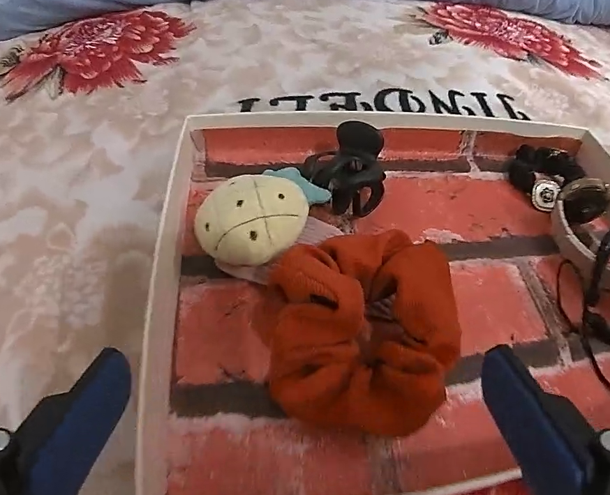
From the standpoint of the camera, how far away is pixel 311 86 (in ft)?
1.232

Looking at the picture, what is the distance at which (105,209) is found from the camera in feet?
0.850

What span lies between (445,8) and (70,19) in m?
0.591

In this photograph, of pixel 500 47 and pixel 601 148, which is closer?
pixel 601 148

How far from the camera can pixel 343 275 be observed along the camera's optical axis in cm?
16.8

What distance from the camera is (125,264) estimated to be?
23.1cm

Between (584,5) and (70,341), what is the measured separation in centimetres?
91.2

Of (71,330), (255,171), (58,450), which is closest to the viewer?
(58,450)

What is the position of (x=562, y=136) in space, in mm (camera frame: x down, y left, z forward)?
(-92, -218, 310)

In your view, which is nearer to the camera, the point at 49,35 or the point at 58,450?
the point at 58,450

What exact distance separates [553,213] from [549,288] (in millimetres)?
57

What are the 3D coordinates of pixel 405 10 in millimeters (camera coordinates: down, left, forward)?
(-353, -151, 562)

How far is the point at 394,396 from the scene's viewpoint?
15.9cm

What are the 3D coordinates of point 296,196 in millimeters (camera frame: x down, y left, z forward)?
(-25, 4, 213)

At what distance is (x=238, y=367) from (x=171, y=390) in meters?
0.033

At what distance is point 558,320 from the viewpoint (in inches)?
8.47

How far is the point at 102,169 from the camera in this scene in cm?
28.7

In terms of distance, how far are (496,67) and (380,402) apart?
1.370ft

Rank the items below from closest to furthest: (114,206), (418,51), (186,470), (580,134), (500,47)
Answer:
(186,470)
(114,206)
(580,134)
(418,51)
(500,47)

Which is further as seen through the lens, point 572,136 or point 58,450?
point 572,136

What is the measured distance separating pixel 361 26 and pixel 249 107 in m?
0.252

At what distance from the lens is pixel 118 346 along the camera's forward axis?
0.195 metres

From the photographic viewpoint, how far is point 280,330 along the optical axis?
0.543ft
